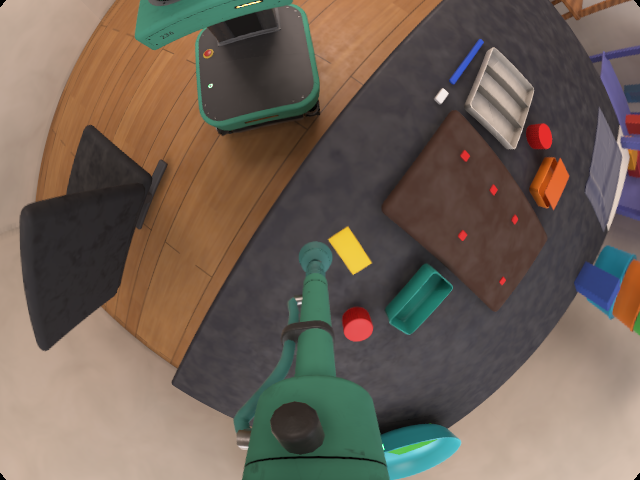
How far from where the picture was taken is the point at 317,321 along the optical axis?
0.381 ft

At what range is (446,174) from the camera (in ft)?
1.27

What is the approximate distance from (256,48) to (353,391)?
1.06m

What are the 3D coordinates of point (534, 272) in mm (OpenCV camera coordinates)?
(613, 93, 481)

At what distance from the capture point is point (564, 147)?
37.9cm

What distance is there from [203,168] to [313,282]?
117.0 cm

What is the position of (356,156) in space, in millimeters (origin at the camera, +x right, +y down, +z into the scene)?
(65, -150, 406)

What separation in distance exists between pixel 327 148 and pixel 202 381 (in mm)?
715

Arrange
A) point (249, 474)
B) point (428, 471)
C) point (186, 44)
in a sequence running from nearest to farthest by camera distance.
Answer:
point (249, 474), point (186, 44), point (428, 471)

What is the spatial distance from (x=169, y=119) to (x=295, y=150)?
0.74 m

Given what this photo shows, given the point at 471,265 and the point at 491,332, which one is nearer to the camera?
the point at 471,265

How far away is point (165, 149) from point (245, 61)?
26.55 inches

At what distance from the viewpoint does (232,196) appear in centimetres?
113.2

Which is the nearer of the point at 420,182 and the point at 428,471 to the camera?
the point at 420,182

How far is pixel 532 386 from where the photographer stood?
81.2 cm

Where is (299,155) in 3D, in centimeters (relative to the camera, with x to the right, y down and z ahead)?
(-9.7, -40.2, 108.2)

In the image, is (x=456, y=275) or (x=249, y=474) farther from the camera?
(x=456, y=275)

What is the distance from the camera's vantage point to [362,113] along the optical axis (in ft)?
1.26

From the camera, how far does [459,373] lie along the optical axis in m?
0.57

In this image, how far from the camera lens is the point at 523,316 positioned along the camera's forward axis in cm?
52.4

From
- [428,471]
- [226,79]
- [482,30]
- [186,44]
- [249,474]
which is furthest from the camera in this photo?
[428,471]

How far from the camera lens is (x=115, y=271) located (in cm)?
66.2

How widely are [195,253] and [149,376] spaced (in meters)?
1.09
